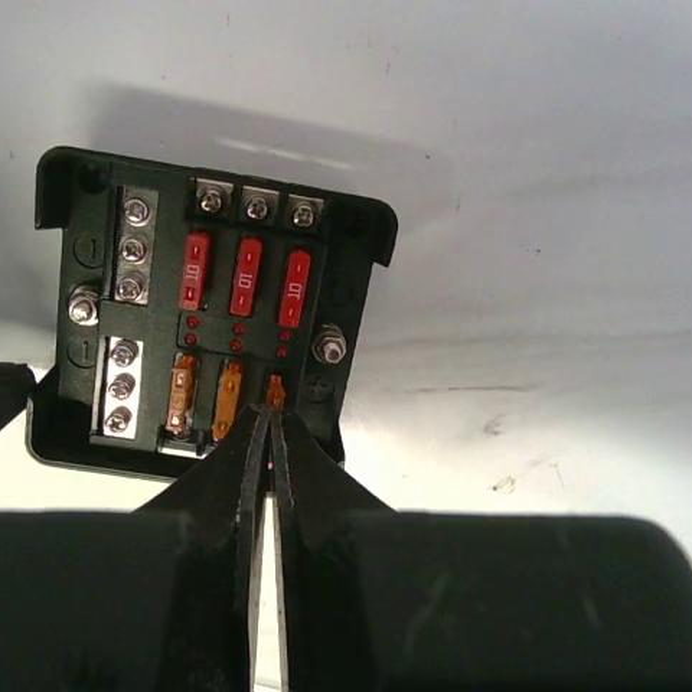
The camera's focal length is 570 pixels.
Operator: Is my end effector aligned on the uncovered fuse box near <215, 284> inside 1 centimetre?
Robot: No
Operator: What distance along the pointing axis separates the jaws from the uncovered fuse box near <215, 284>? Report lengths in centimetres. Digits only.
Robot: 2.6
